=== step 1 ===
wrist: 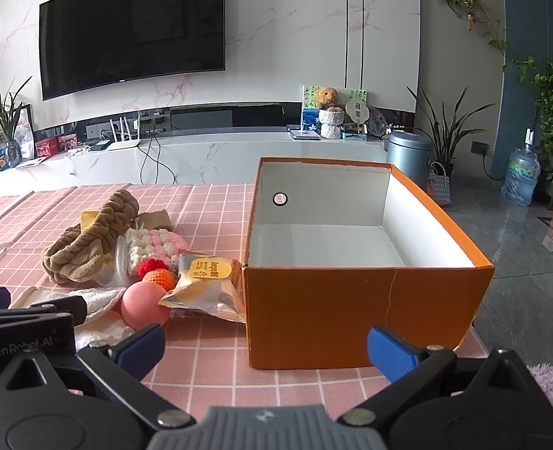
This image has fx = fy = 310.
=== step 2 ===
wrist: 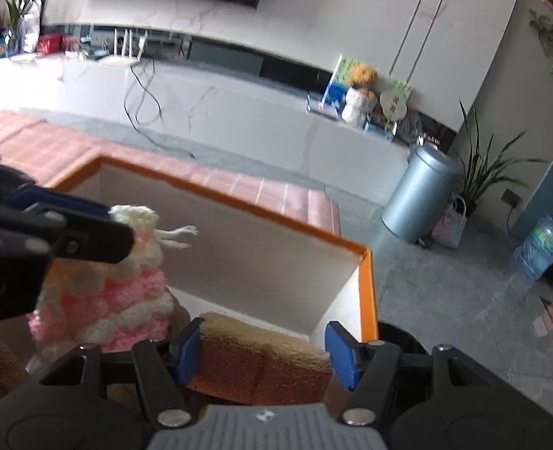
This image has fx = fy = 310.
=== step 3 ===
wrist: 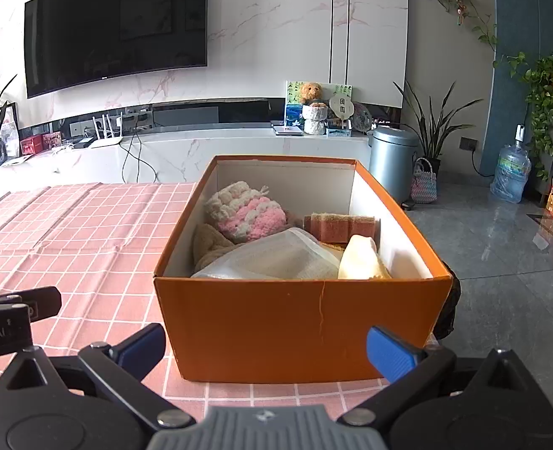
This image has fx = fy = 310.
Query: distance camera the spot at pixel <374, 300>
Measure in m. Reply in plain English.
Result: It's roughly 0.2 m from the lens.
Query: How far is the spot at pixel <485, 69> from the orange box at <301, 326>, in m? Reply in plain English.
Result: Roughly 2.5 m in a straight line.
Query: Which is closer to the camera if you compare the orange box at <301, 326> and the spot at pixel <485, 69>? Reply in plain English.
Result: The orange box at <301, 326> is nearer the lens.
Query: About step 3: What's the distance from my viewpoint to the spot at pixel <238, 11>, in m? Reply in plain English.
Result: About 1.5 m from the camera.
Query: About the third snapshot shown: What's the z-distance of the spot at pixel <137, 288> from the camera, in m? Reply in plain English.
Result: The camera is 0.4 m from the spot at pixel <137, 288>.
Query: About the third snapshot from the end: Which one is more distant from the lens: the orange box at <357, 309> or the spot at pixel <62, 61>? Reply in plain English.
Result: Probably the spot at pixel <62, 61>.
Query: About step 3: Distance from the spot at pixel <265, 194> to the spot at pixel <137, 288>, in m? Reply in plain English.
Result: Close to 0.2 m.
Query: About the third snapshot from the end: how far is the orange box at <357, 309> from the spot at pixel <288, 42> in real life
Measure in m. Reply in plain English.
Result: approx 1.8 m
